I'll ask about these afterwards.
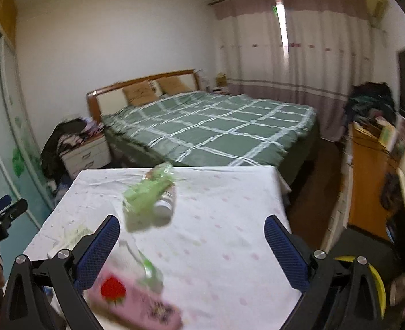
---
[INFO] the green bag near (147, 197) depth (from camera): 36.2 cm
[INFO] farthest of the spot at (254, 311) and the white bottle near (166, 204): the white bottle near (166, 204)
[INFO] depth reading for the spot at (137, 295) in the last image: 15.6 cm
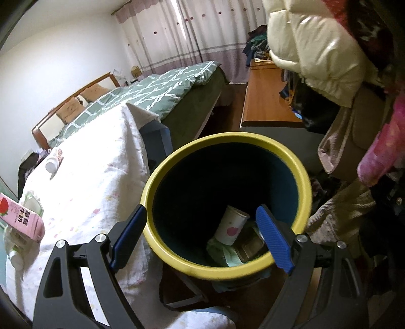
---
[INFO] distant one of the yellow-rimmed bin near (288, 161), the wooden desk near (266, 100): the wooden desk
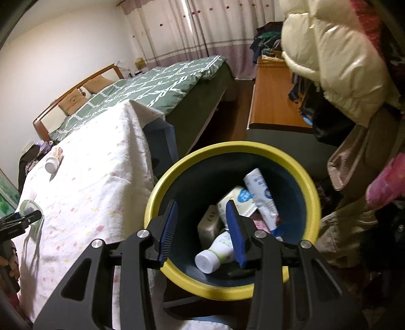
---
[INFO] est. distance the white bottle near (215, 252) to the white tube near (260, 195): 12.1 cm
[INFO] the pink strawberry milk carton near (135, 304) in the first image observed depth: 14.7 cm
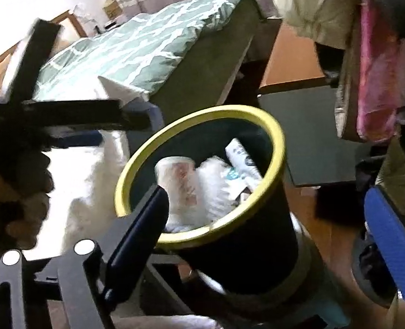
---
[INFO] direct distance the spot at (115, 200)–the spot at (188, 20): 139.5 cm
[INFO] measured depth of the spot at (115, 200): 36.7 cm
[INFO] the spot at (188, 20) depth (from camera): 147.3 cm
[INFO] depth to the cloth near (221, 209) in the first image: 37.1 cm
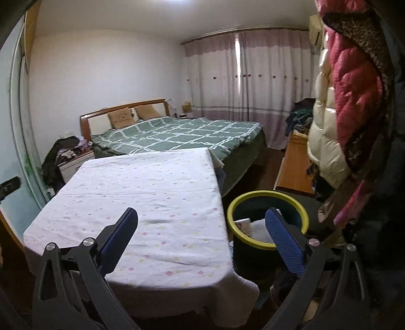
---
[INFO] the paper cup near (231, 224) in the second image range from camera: 32.6 cm
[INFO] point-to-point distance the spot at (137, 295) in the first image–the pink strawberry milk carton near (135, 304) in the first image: 1.3 cm
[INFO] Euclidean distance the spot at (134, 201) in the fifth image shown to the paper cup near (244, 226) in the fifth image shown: 30.5 cm
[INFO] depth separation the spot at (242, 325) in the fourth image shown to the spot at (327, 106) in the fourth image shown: 8.7 cm
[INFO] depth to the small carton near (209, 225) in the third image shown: 28.8 cm
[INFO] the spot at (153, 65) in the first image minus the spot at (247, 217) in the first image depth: 200.2 cm
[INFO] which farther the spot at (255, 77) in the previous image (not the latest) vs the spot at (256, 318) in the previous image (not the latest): the spot at (255, 77) in the previous image (not the latest)
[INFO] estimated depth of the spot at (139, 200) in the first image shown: 37.0 cm
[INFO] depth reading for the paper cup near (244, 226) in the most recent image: 38.5 cm
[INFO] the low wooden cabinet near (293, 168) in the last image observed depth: 89.3 cm
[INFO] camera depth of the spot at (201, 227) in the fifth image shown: 30.3 cm
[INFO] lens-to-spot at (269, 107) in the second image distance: 56.3 cm
